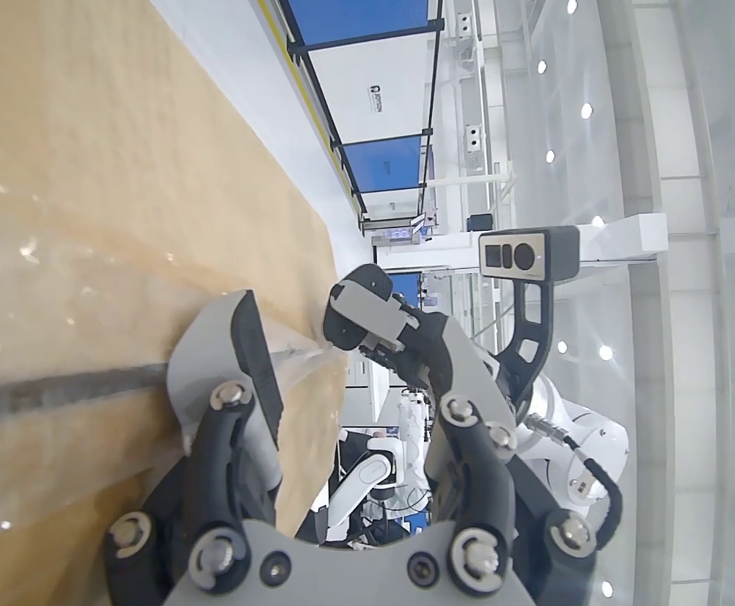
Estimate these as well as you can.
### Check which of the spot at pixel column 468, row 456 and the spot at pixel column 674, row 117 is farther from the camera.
the spot at pixel column 674, row 117

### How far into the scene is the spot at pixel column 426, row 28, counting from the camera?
~2.56 m

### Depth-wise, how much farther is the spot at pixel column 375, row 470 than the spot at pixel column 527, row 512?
~1.77 m

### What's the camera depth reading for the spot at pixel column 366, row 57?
~2.80 m

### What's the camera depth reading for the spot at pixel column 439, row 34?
~2.62 m

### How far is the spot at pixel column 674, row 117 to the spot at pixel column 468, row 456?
~7.88 m

